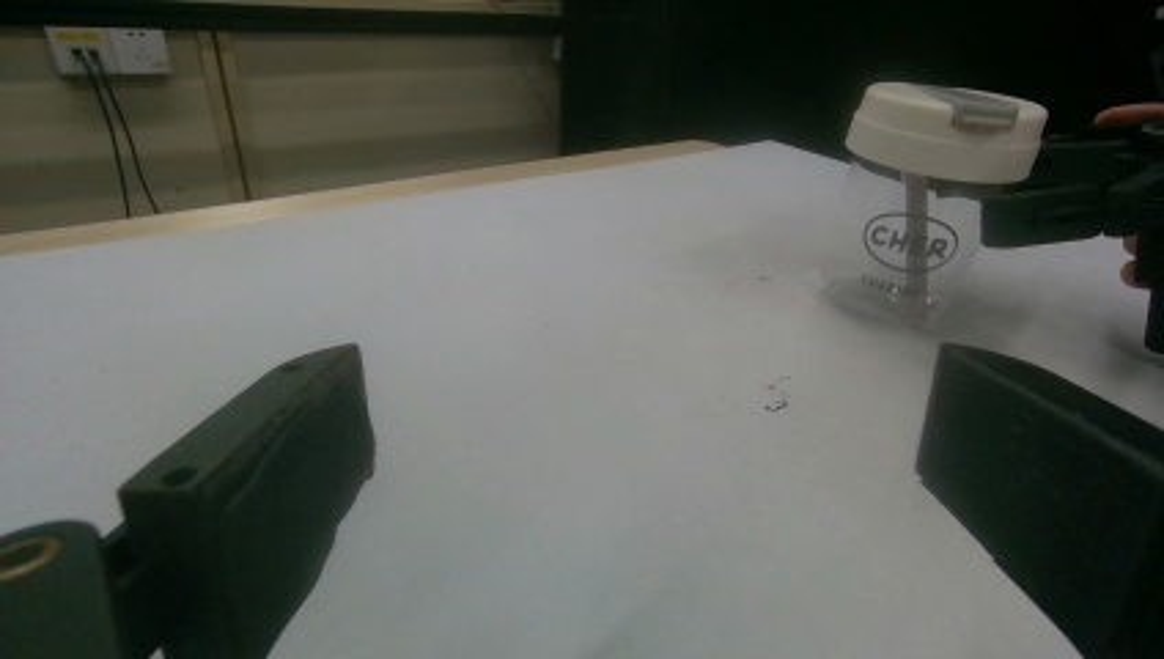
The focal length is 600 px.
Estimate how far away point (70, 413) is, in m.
0.222
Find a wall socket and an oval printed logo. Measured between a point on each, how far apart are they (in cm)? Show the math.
Wall socket: pixel (130, 50), depth ~ 109.8 cm
Oval printed logo: pixel (910, 251), depth ~ 29.8 cm
Difference across the image ~ 111.3 cm
Depth difference = 109.8 - 29.8 = 80.0 cm
Straight-line distance = sqrt(difference across the image**2 + depth difference**2) = sqrt(111.3**2 + 80.0**2) = 137.1 cm
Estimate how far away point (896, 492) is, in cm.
21.6
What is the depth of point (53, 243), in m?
0.367
